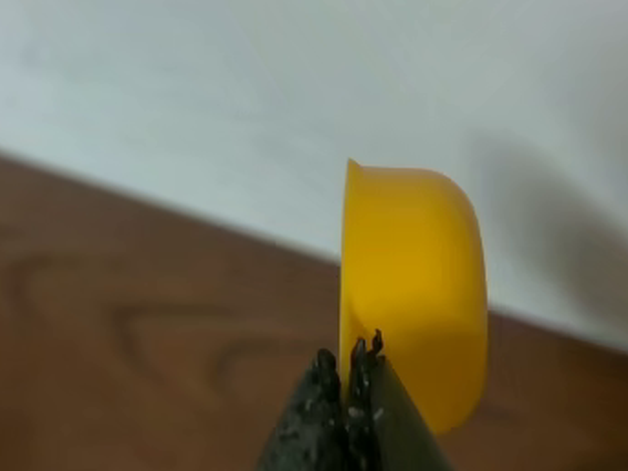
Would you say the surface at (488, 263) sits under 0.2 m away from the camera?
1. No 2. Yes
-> 1
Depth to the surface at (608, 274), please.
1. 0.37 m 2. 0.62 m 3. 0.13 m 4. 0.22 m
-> 1
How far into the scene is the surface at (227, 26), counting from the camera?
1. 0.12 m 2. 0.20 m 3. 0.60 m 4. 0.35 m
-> 4
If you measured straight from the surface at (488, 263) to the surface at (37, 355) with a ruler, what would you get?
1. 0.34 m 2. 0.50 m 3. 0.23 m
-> 1
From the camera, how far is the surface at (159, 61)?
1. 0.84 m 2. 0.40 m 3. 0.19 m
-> 2
